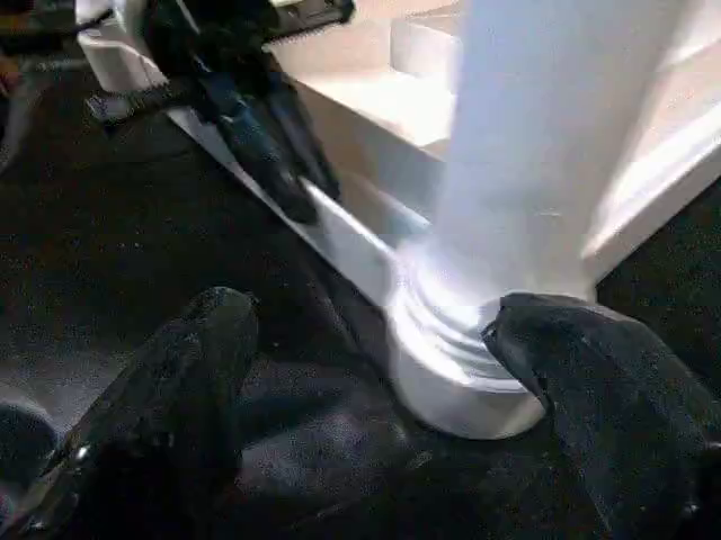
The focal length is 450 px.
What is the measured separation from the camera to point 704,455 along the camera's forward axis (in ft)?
0.173

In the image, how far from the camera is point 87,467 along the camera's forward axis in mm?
57

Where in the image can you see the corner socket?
(451, 360)

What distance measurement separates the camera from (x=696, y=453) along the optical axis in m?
0.053
